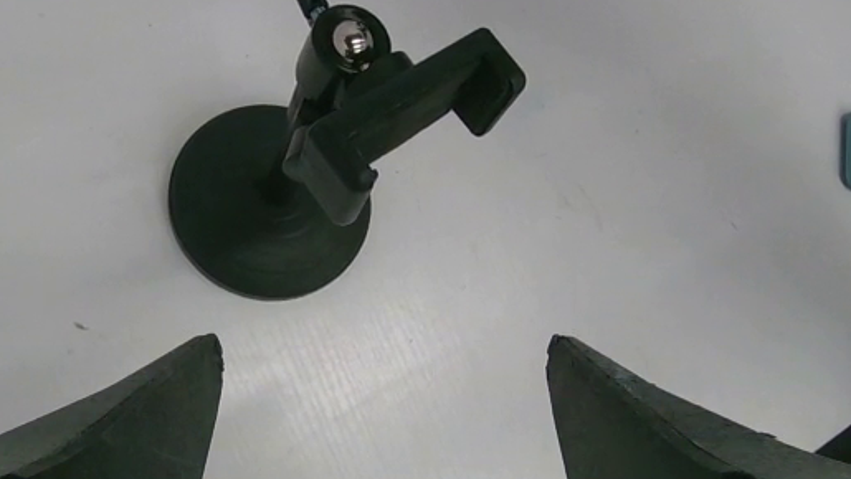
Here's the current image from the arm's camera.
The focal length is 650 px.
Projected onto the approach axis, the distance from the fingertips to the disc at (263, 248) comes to 0.15 m.
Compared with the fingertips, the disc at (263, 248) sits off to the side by 0.07 m to the left.
